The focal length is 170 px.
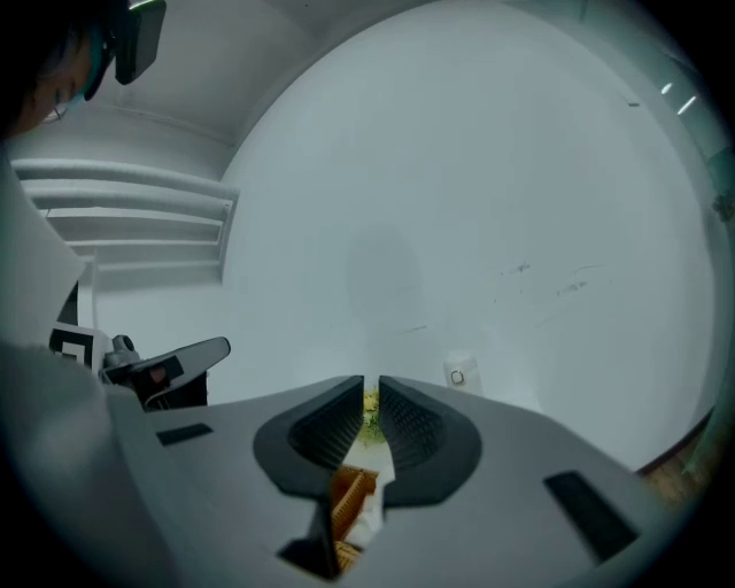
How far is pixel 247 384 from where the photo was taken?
41.23 inches

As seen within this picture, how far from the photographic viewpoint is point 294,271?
2.068 ft

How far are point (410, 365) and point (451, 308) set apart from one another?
0.605 ft

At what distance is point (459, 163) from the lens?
326mm

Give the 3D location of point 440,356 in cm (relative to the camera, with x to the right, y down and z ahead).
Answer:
(17.3, 15.7, 38.7)

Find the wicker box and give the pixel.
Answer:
(348, 494)

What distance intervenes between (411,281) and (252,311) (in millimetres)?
880

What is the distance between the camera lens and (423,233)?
1.277 ft

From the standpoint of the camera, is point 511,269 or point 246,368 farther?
point 246,368

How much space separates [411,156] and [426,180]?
88 mm

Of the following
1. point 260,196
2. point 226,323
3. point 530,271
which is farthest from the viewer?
point 226,323

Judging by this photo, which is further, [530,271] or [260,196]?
[260,196]

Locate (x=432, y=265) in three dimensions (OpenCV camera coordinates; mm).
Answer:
(148, -60, 386)

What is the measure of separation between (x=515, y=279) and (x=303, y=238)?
2.097ft

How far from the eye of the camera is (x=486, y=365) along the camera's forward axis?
333 mm

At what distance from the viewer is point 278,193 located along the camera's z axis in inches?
26.11

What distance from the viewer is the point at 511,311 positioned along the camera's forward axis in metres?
0.304

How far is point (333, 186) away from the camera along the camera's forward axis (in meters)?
0.510
